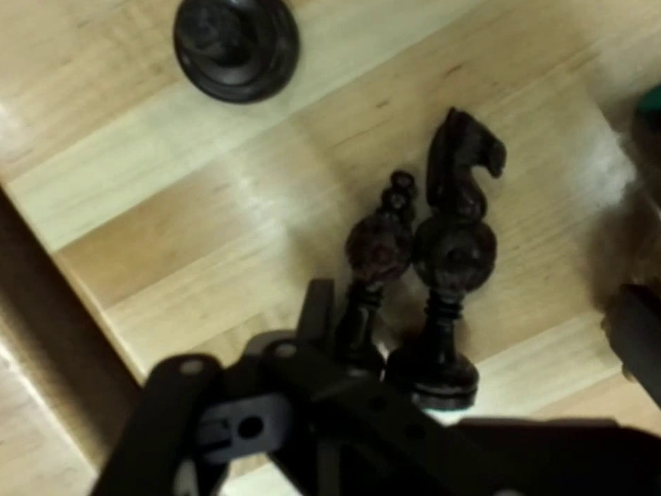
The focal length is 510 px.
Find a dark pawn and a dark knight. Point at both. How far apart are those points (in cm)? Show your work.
Dark pawn: pixel (235, 48), depth ≈ 13.9 cm
Dark knight: pixel (455, 251), depth ≈ 15.1 cm
Gap in the image plane ≈ 8.3 cm
Depth gap = 15.1 − 13.9 = 1.2 cm
Total distance = √(gap in the image plane² + depth gap²) = √(8.3² + 1.2²) = 8.4 cm
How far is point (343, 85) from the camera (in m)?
0.16
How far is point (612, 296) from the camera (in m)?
0.18
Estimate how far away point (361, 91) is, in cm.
16.4
